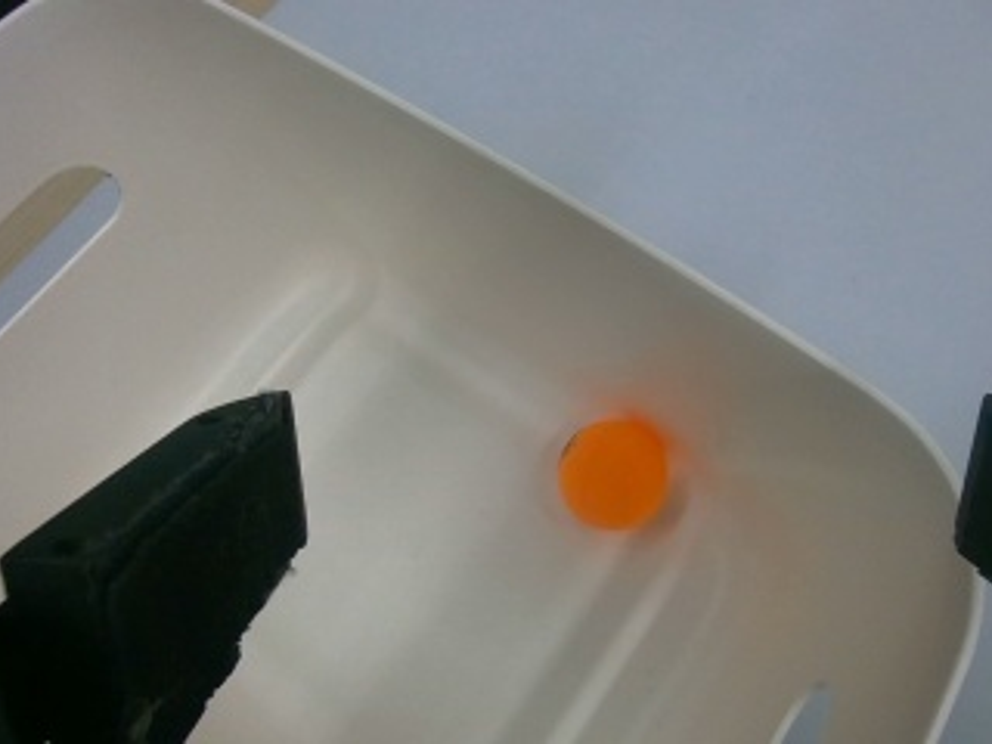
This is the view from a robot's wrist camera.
Operator: how wide the orange ball is in centimeters?
Robot: 4
